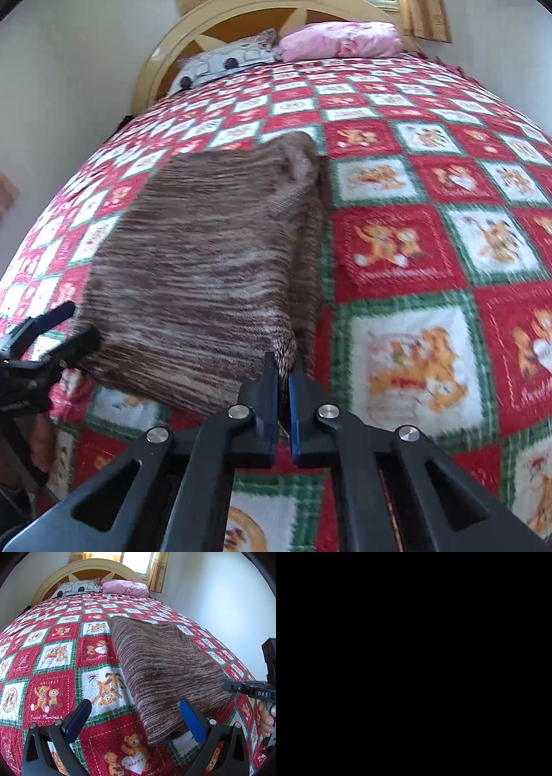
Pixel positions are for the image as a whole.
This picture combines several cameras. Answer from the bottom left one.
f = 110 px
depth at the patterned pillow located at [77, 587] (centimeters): 79
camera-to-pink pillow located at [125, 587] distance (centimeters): 93
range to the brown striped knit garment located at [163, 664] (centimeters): 14
